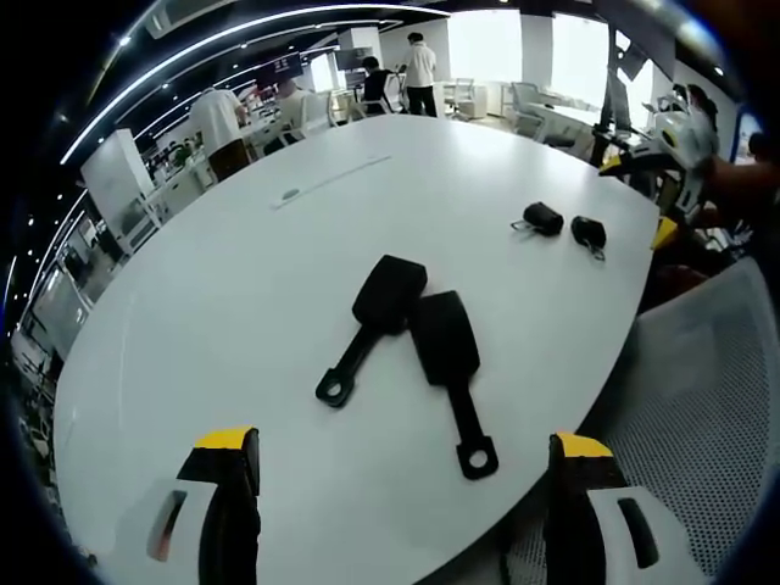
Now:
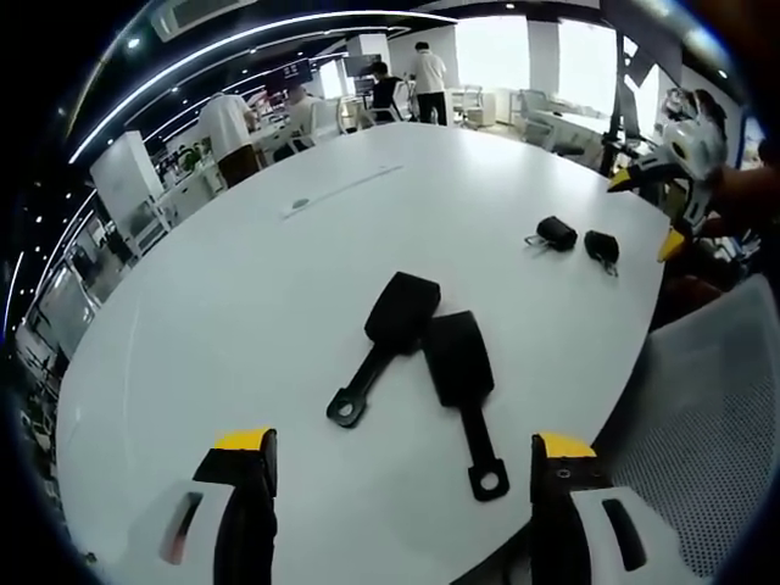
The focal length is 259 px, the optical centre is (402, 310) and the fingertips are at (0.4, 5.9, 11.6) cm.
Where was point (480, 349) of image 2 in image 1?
[465, 328]
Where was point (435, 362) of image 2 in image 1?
[422, 341]
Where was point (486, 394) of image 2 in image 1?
[473, 372]
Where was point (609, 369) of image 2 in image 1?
[597, 351]
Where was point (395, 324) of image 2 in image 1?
[382, 305]
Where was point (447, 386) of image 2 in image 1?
[434, 366]
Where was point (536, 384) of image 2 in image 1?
[524, 364]
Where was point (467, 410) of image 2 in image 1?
[454, 388]
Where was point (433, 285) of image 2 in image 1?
[419, 267]
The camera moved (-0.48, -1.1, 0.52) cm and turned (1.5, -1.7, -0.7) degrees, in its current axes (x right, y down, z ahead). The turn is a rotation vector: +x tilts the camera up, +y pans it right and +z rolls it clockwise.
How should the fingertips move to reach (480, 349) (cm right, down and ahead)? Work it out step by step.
Match in image 1: (465, 328)
Lens distortion: too large to triangulate
Depth ≈ 20.9 cm
Right of the camera ≈ 6.6 cm
Down from the camera ≈ 3.3 cm
Offset = (right, down, depth) - fingertips = (6.6, 3.3, 20.9) - (0.4, 5.9, 11.6) = (6.2, -2.6, 9.3) cm
Between the fingers? no
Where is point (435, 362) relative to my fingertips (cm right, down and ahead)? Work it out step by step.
Match in image 1: (422, 341)
Lens distortion: small
Without the rotation = (422, 341) rotated by (-1.5, 1.7, 0.7) degrees = (429, 348)
Parallax in y = 348 - 362 = -14 px
Pixels from centre = 348 - 310 = 38 px
Depth = (focal length * move down - pixels from centre * move ahead) / parallax = (259 * (-1.1) - 38 * 0.52) / (-14) = (-284.9 - 19.76) / (-14) = -304.66 / (-14) = 21.8 cm
Right of the camera ≈ 2.9 cm
Down from the camera ≈ 4.5 cm
Offset = (right, down, depth) - fingertips = (2.9, 4.5, 21.8) - (0.4, 5.9, 11.6) = (2.5, -1.4, 10.2) cm
Between the fingers? no
